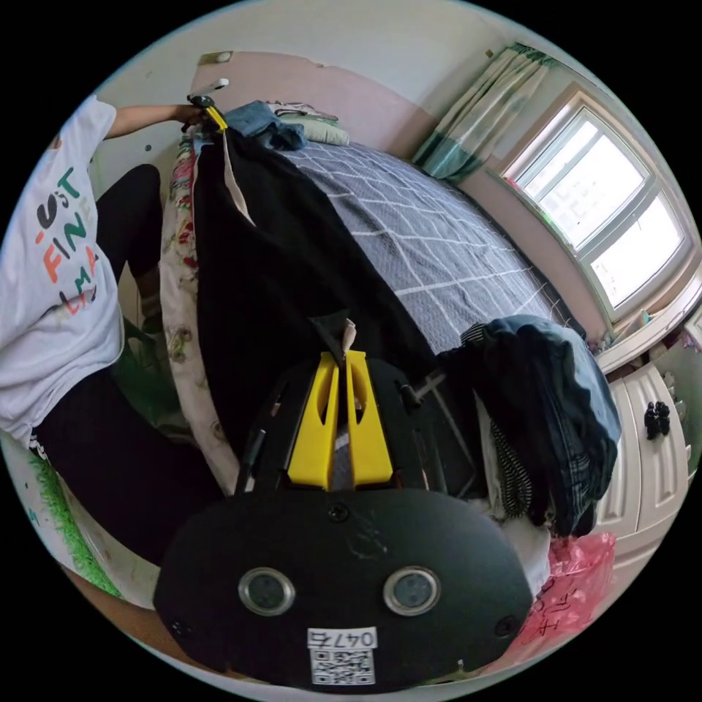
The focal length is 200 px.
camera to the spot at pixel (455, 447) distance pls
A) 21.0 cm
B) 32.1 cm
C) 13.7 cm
B) 32.1 cm
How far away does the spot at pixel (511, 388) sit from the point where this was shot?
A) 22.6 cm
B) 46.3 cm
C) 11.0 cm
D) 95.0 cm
A) 22.6 cm
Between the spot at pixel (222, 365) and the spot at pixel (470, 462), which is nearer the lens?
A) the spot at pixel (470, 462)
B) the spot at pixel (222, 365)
B) the spot at pixel (222, 365)
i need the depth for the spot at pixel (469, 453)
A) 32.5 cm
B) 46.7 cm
A) 32.5 cm
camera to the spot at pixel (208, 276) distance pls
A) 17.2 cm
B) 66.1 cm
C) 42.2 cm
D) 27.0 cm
D) 27.0 cm
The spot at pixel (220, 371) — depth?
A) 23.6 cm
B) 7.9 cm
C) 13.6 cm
A) 23.6 cm
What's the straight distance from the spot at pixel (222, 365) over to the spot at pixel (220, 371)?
0.8 cm
